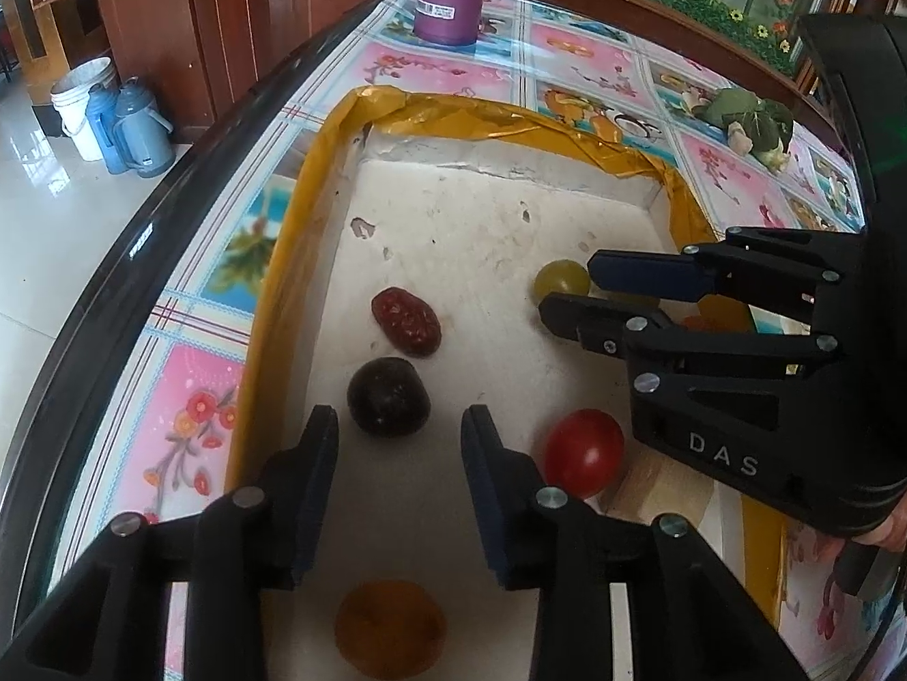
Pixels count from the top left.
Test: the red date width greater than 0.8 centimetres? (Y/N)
Y
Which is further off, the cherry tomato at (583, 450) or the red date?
The red date
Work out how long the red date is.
2.9 centimetres
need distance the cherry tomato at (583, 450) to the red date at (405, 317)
7.7 centimetres
